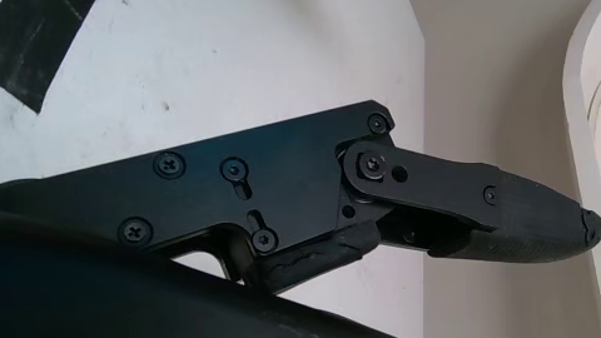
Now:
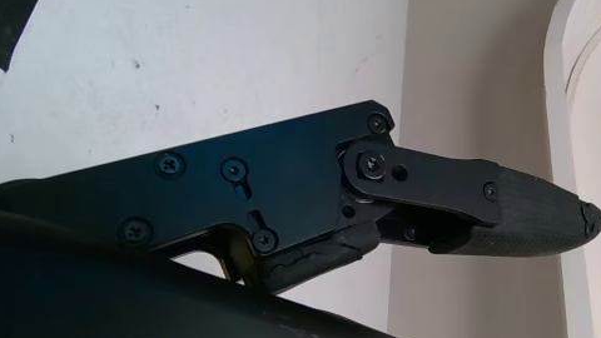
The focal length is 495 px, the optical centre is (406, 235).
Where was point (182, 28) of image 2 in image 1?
[208, 71]
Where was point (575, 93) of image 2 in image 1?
[596, 123]
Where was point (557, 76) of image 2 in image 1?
[578, 107]
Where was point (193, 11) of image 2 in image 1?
[219, 55]
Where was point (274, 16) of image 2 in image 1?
[297, 60]
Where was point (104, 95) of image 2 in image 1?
[133, 136]
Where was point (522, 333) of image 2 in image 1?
out of view
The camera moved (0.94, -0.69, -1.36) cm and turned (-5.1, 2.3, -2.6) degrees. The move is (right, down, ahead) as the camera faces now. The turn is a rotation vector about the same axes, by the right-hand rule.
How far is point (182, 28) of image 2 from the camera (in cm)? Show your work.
In image 1: (208, 71)
Lens distortion: small
Corrected for the turn = (208, 71) rotated by (5.1, -2.3, 2.6) degrees = (186, 7)
Parallax in y = 7 - 28 = -21 px
Pixels from centre = 7 - 235 = -228 px
Depth = (focal length * move down - pixels from centre * move ahead) / parallax = (495 * (-0.69) - (-228) * (-1.36)) / (-21) = (-341.55 - 310.08) / (-21) = -651.63 / (-21) = 31.0 cm
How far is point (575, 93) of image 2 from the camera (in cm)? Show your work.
In image 1: (596, 123)
Lens distortion: small
Corrected for the turn = (596, 123) rotated by (5.1, -2.3, 2.6) degrees = (584, 86)
Parallax in x = 584 - 575 = 9 px, too small to triangulate
Depth by eye ≈ 74.5 cm
